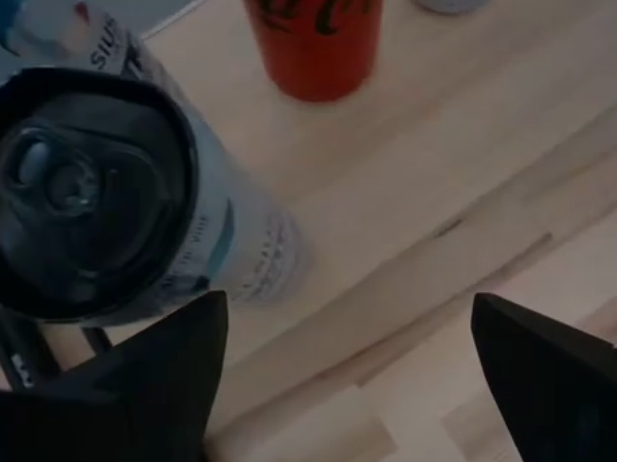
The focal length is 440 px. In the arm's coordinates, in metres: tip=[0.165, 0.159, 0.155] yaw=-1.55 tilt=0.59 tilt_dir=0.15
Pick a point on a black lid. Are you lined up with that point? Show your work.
Black lid: pixel (70, 202)
Going straight down, the gripper lands at: (360, 334)
Offset right in the picture ≈ -0.057 m
Offset up in the picture ≈ 0.020 m
Picture right, in the arm's axes = (cos(yaw), sin(yaw)) = (cos(-1.55), sin(-1.55)) = (0.021, -1.000)
Picture up, in the arm's axes = (-sin(yaw), cos(yaw)) = (1.000, 0.021)
Move = offset right × picture right + offset up × picture up = -0.057 × (0.021, -1.000) + 0.020 × (1.000, 0.021) = (0.019, 0.057) m
New position = tip + move = (0.165, 0.159) + (0.019, 0.057) = (0.184, 0.216) m
Distance to move = √(0.019² + 0.057²) = 0.060 m
Lined up (within 0.02 m)? 0.060 ≥ 0.02, so no
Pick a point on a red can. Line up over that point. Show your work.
Red can: pixel (315, 28)
Going straight down, the gripper lands at: (360, 334)
Offset right in the picture ≈ -0.016 m
Offset up in the picture ≈ 0.118 m
Picture right, in the arm's axes = (cos(yaw), sin(yaw)) = (cos(-1.55), sin(-1.55)) = (0.021, -1.000)
Picture up, in the arm's axes = (-sin(yaw), cos(yaw)) = (1.000, 0.021)
Move = offset right × picture right + offset up × picture up = -0.016 × (0.021, -1.000) + 0.118 × (1.000, 0.021) = (0.118, 0.018) m
New position = tip + move = (0.165, 0.159) + (0.118, 0.018) = (0.283, 0.177) m
Distance to move = √(0.118² + 0.018²) = 0.119 m
Already lined up (within 0.02 m)? 0.119 ≥ 0.02, so no
